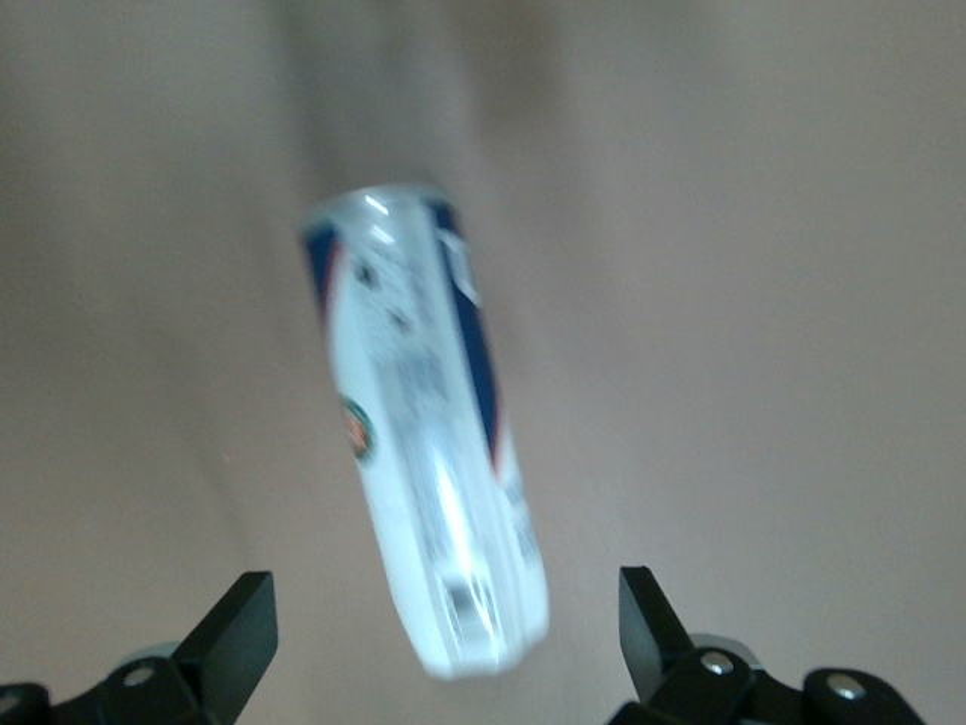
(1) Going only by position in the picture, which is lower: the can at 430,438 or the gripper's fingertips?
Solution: the gripper's fingertips
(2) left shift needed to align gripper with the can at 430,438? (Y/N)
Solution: Y
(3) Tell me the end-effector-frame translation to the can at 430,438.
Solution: 0.4 inches left, 0.9 inches up, 2.7 inches forward
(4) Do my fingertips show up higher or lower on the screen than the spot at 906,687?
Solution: higher
